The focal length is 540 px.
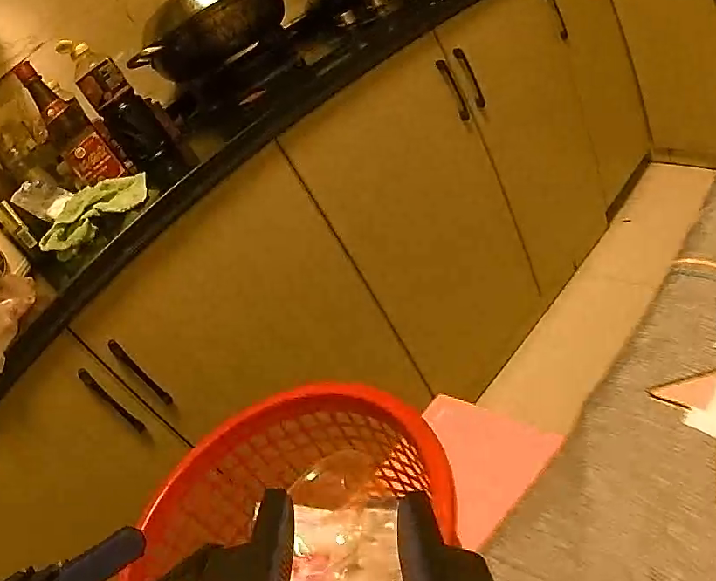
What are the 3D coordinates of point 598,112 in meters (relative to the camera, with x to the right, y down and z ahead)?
(0.638, -0.495, 1.280)

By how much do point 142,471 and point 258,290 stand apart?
321 millimetres

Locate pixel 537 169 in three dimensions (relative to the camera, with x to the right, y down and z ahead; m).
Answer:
(0.404, -0.282, 1.150)

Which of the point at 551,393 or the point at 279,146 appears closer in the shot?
the point at 279,146

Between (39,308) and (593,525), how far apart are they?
2.171 feet

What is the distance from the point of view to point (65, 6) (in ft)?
3.11

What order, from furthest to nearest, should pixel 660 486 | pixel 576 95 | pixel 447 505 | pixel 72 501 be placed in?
pixel 576 95 > pixel 72 501 > pixel 447 505 > pixel 660 486

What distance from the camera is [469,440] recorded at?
441mm

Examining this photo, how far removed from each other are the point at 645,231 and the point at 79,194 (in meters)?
1.36

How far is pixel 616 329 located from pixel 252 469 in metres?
1.05

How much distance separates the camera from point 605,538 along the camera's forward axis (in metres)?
0.17

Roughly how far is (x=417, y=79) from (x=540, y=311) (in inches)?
25.76

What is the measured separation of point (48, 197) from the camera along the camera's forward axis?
76.7cm

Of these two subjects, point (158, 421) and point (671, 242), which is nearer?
point (158, 421)

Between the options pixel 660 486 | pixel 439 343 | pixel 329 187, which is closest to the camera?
pixel 660 486

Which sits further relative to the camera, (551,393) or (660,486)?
(551,393)

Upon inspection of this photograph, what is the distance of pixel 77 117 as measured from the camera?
0.74m

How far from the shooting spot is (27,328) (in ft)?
1.91

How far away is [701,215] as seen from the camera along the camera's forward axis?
0.913 ft

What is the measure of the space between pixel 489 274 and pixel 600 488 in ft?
3.11

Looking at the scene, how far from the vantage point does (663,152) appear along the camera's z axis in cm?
148.2

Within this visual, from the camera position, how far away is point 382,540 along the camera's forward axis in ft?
0.95

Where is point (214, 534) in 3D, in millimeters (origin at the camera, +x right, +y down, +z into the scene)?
(-97, 162, 322)
